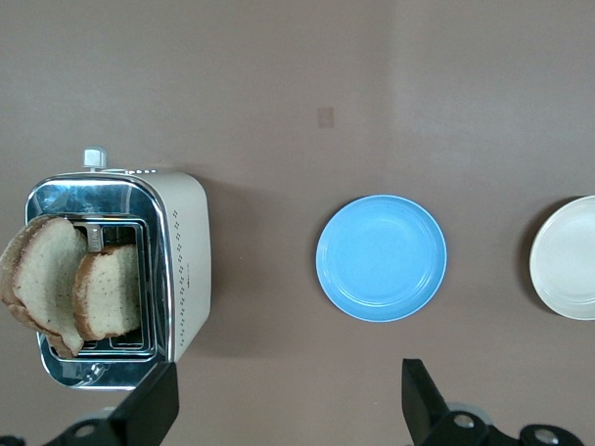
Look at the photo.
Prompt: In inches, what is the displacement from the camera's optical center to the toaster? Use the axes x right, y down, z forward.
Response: -7.0, -0.6, 15.7

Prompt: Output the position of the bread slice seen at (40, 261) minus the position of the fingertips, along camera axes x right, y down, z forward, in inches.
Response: -10.0, -1.0, 7.7

